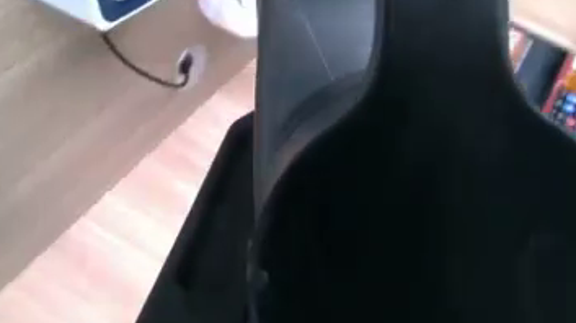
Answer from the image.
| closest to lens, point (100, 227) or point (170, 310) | point (170, 310) |
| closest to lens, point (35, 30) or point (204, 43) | point (35, 30) |
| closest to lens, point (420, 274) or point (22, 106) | point (420, 274) |
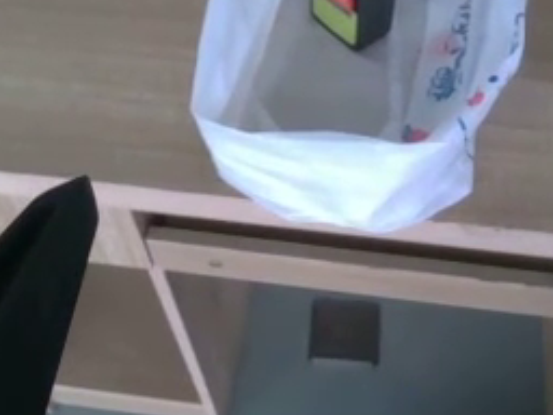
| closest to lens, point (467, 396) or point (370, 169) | point (370, 169) |
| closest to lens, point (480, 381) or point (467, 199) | point (467, 199) |
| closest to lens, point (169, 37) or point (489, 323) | point (169, 37) |
